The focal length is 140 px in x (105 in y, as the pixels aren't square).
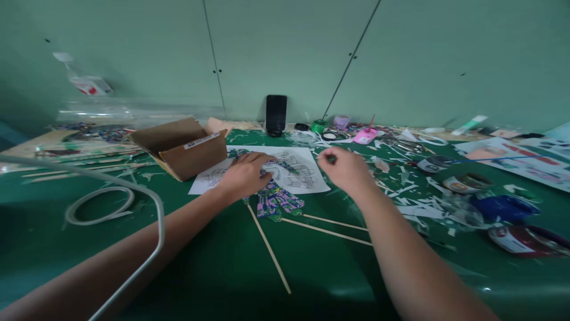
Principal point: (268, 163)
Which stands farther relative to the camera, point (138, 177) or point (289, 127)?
point (289, 127)

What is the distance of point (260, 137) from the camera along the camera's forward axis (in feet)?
1.592

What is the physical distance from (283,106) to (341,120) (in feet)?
0.802

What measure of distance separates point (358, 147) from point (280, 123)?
290mm

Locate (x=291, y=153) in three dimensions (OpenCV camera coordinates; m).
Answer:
(0.068, -0.038, 0.423)

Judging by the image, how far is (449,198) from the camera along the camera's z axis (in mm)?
333

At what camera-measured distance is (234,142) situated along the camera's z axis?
458 millimetres

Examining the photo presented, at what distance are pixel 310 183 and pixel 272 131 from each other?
0.290 meters

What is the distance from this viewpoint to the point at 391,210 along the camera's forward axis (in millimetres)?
198

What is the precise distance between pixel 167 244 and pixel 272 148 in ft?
1.142

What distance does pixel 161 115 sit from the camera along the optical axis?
1.768 feet

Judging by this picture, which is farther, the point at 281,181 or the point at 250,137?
the point at 250,137

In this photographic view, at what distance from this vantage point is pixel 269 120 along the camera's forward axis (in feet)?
1.684

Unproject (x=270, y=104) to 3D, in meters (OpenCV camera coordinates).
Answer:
(0.007, -0.272, 0.502)

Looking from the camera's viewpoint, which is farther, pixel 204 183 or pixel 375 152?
pixel 375 152

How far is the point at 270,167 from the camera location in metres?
0.369

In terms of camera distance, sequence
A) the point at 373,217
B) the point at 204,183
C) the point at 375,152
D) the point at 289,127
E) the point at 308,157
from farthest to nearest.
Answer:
the point at 289,127 → the point at 375,152 → the point at 308,157 → the point at 204,183 → the point at 373,217

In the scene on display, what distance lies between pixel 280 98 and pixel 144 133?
42.1cm

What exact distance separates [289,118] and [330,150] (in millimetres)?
375

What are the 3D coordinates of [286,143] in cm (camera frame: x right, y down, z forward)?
(6.0, -8.6, 46.8)

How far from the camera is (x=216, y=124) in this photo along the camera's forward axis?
33.8cm

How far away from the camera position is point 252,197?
11.53 inches

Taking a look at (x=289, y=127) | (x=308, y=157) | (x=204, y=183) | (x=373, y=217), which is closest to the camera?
(x=373, y=217)
